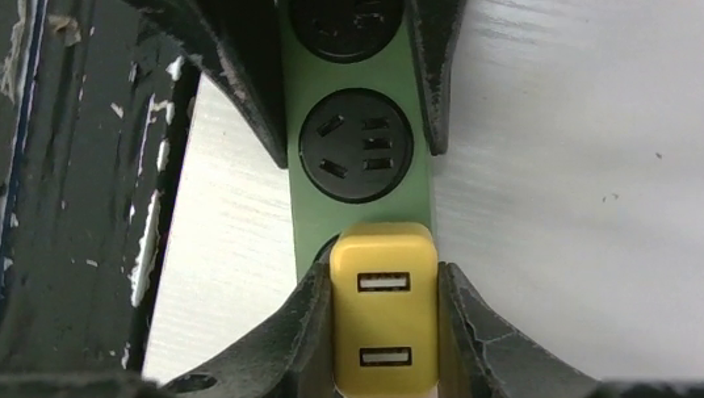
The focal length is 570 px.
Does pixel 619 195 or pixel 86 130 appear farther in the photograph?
pixel 86 130

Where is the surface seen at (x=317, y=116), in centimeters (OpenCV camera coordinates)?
(-1.1, -2.6, 18.2)

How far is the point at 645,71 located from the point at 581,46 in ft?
0.080

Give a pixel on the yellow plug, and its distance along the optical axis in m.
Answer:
[381,327], 0.132 m

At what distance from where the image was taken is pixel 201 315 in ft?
0.754

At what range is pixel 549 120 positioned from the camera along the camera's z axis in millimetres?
201

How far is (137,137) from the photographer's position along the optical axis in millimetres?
229

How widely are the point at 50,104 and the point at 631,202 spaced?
22.6 centimetres

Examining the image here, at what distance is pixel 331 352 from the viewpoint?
0.336 ft

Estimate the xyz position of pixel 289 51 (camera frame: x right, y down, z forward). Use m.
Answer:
(-0.020, -0.047, 0.186)

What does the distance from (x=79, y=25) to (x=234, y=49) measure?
110mm

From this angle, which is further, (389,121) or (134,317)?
(134,317)

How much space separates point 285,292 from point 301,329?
12.7cm

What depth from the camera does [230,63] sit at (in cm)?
15.6

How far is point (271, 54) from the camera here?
0.180 m

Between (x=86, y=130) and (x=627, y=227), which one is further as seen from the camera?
(x=86, y=130)

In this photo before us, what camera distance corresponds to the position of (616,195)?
0.650 feet

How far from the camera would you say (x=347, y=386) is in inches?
5.26
